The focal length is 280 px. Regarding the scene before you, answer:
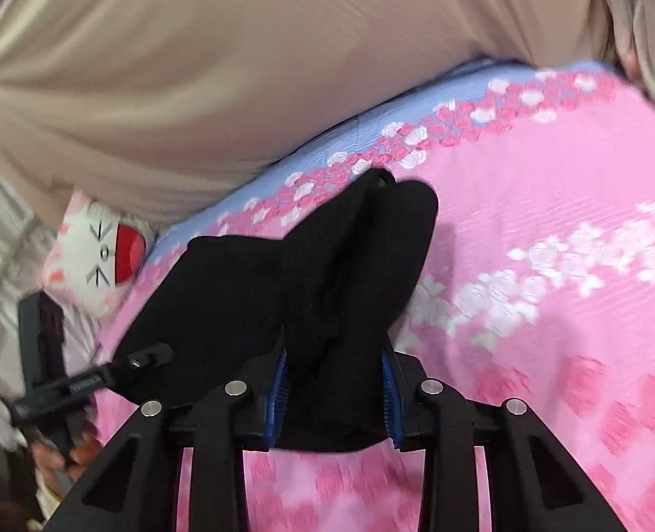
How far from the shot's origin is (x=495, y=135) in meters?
0.275

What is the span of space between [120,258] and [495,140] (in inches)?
36.24

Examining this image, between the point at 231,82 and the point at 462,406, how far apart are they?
1.480ft

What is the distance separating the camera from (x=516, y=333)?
0.155 metres

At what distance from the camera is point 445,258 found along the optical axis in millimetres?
224

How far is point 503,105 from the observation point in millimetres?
293

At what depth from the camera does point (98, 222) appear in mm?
646

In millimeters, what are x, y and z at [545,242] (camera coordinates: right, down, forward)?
(169, -18, 175)

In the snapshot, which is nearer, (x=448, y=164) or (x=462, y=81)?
(x=448, y=164)

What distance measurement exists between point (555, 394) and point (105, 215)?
1004mm

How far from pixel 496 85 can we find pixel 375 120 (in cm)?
21.7

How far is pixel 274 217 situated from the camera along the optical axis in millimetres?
441

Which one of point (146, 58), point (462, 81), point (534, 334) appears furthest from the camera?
point (462, 81)

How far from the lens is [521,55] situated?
0.279 m

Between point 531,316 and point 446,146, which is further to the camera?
point 446,146

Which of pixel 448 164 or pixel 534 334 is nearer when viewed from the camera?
pixel 534 334

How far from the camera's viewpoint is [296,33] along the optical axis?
285 millimetres

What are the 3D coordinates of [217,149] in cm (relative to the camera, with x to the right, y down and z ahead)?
(-20.6, -21.6, 47.3)

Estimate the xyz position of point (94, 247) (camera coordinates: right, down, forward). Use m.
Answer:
(-0.684, -0.053, 0.631)

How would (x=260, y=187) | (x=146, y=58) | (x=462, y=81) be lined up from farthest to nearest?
(x=260, y=187) > (x=462, y=81) > (x=146, y=58)

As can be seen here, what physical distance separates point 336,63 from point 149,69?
0.293 meters

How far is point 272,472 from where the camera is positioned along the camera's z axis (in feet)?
0.603

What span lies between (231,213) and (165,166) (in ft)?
0.627
